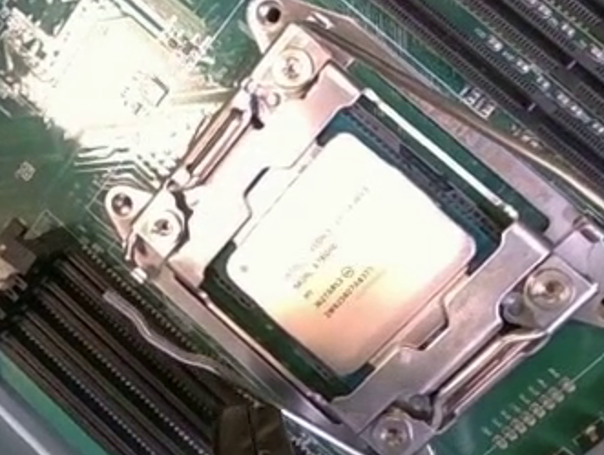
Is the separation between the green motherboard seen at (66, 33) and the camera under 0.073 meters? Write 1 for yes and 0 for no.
0

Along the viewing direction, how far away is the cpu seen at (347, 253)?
0.16 meters

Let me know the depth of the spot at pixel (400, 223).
0.15 meters

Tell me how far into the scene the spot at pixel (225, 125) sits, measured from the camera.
0.16 meters

